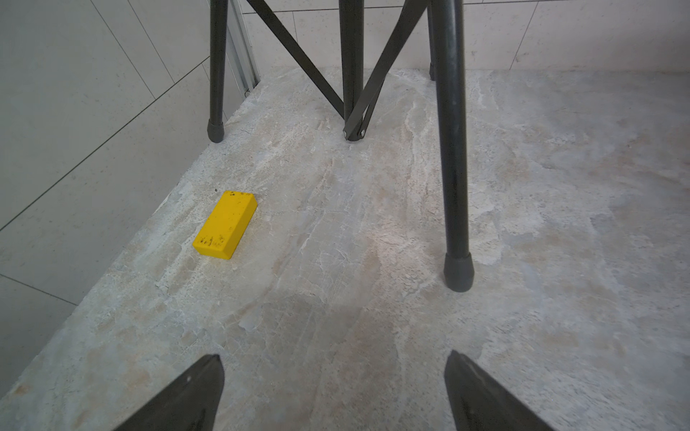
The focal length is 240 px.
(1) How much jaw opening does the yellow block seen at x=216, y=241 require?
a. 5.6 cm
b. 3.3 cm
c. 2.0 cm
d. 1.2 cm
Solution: b
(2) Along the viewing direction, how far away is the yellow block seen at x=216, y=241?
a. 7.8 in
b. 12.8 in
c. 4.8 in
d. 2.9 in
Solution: a
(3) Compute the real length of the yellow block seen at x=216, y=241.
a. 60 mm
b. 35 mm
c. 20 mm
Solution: a
